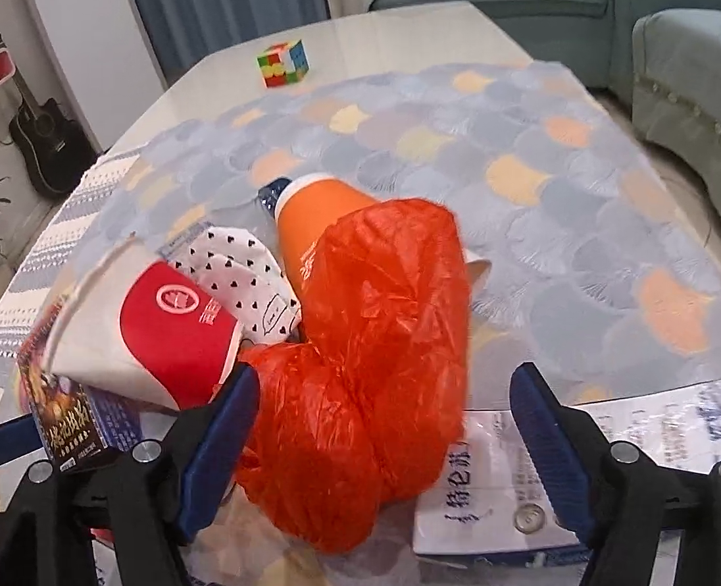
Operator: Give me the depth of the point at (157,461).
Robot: Around 0.071 metres.
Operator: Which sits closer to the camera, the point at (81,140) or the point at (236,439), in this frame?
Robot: The point at (236,439).
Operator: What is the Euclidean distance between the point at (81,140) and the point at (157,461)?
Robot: Around 2.182 metres.
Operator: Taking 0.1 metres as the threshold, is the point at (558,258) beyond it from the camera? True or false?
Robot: True.
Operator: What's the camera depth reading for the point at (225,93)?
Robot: Around 0.579 metres.
